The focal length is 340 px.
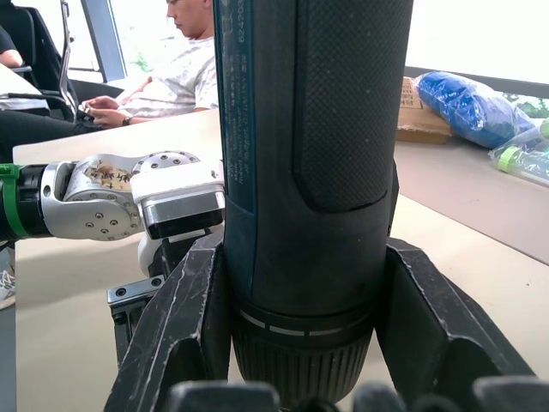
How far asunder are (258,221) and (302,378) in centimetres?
4.0

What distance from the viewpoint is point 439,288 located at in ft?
0.212

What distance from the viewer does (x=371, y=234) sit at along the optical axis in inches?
2.66

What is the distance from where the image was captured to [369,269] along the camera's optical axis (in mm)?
71

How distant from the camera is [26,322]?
25.0 centimetres

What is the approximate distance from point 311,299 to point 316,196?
2.2cm

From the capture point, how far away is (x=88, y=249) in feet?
1.059

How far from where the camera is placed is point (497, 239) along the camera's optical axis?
0.318m

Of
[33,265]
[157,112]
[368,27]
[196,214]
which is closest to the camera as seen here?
[368,27]

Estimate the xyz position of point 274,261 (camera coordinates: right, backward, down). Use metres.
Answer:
(0.000, -0.066, 0.011)

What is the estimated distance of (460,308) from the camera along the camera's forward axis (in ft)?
0.200

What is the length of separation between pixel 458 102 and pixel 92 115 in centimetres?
106.1

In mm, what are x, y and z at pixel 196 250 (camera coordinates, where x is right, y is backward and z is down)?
(-18, -78, 11)

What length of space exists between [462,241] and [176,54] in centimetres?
110.5

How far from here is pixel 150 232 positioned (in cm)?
16.7

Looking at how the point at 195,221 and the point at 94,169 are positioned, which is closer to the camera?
the point at 195,221

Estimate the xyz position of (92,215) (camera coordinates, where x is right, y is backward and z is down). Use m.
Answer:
(-0.129, -0.238, 0.008)

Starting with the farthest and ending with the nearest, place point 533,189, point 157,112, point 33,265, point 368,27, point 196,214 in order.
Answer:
point 157,112
point 533,189
point 33,265
point 196,214
point 368,27

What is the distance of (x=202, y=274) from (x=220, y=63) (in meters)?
0.041

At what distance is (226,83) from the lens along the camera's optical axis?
0.062 m

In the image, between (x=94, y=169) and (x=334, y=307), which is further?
(x=94, y=169)

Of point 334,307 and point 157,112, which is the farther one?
point 157,112
